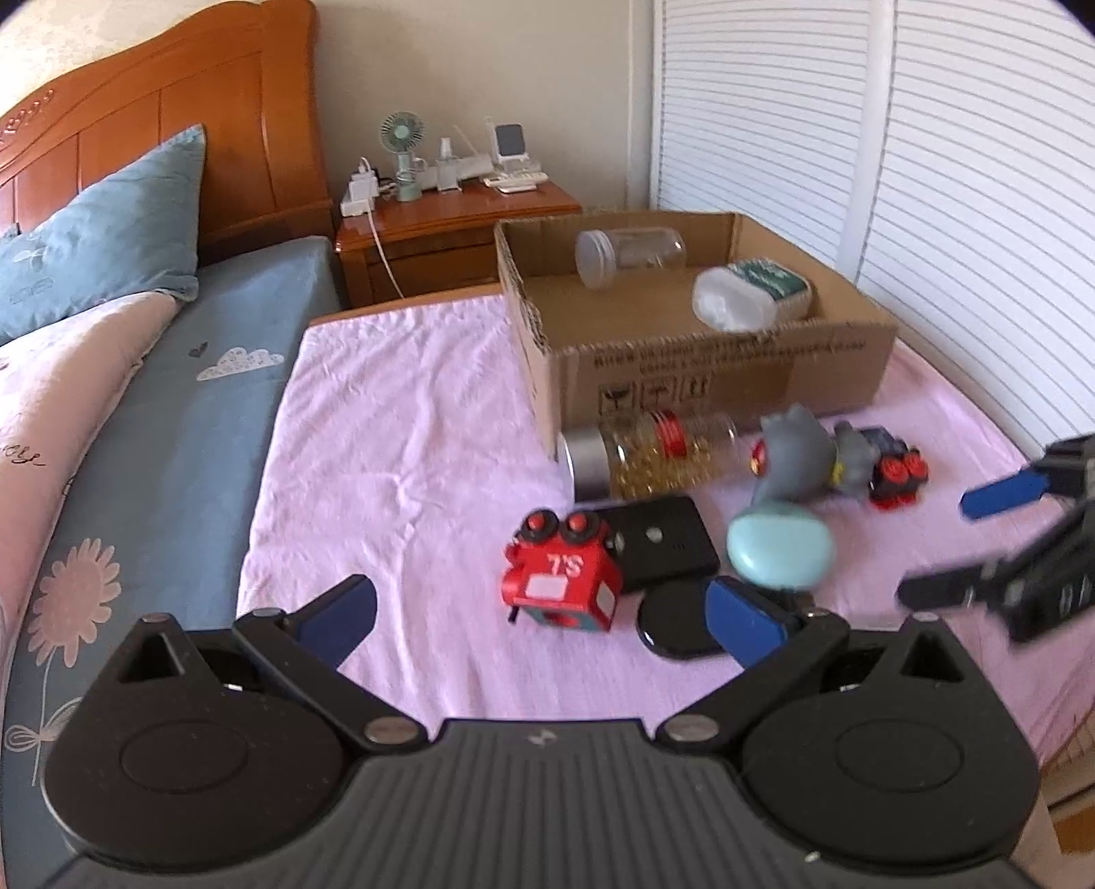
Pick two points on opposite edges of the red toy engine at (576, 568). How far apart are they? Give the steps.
Real size ≈ 5.0 cm
Edges: (509, 561), (621, 574)
Apparent size = √((621 - 509)² + (574 - 561)²) = 113 px
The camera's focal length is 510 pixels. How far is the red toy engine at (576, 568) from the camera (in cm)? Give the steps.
Depth = focal length × real size / apparent size = 510 × 5.0 / 113 = 22.6 cm
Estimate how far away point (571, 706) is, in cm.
19.7
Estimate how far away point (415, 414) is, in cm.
34.4
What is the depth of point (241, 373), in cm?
55.9
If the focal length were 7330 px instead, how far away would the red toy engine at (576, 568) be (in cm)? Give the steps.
Depth = focal length × real size / apparent size = 7330 × 5.0 / 113 = 324.3 cm
